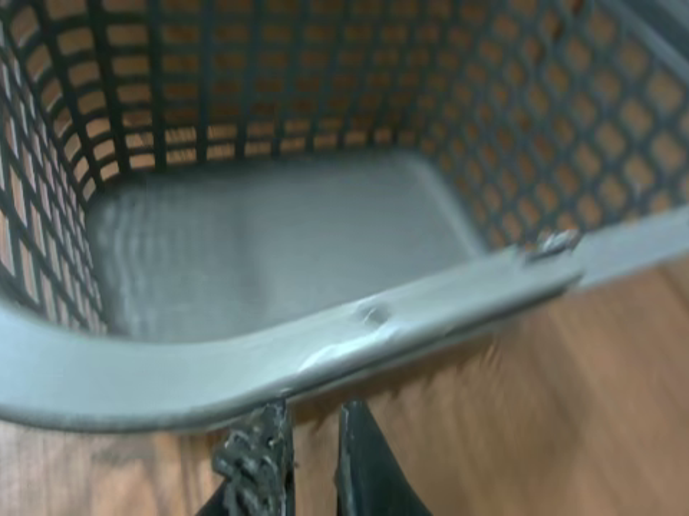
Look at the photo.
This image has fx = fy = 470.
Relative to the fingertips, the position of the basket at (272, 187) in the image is higher.
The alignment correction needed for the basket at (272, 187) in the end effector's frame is 46 mm left and 62 mm down.
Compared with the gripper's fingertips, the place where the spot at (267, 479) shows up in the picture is lower.
